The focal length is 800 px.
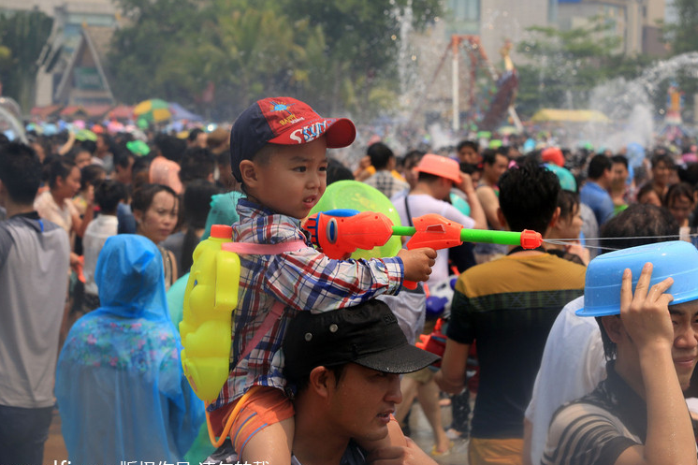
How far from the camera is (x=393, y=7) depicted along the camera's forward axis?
128 feet

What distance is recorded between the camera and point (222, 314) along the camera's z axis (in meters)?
1.78

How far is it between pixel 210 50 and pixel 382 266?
44599mm

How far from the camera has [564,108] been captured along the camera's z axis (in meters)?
58.6

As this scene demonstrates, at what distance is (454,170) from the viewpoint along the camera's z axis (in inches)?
198

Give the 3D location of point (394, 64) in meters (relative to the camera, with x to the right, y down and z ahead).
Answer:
(2.30, -8.53, 40.59)

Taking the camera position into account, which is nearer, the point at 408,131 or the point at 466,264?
the point at 466,264

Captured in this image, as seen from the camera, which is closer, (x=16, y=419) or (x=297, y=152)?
(x=297, y=152)

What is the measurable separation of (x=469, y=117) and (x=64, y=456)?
31049mm

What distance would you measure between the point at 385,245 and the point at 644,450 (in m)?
0.94

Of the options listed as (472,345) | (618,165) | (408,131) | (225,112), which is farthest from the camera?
(225,112)

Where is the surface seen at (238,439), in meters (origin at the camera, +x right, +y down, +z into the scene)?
(-0.25, 0.46, 1.77)

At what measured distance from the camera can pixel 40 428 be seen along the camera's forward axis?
370 centimetres

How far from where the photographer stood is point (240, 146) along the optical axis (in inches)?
74.8

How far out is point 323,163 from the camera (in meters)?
1.94

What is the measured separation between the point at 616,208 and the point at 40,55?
55936 millimetres

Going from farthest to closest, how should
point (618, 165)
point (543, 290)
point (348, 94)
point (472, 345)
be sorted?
point (348, 94) > point (618, 165) > point (472, 345) > point (543, 290)

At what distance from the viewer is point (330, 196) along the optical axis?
250cm

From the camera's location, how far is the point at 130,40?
185ft

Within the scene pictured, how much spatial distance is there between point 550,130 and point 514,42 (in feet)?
126

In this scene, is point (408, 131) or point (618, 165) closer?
point (618, 165)

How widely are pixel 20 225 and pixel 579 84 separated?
56.8 meters

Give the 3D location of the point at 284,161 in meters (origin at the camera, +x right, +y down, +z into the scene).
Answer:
(-0.15, -0.17, 1.87)
